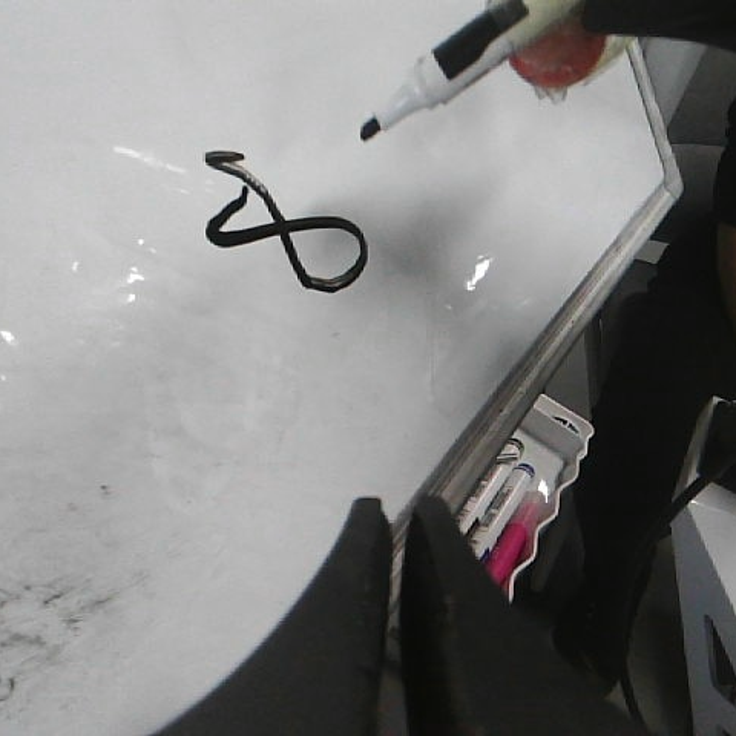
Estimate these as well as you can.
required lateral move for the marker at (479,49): Right
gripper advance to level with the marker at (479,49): 13 centimetres
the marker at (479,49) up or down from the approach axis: Up
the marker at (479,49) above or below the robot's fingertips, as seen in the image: Above
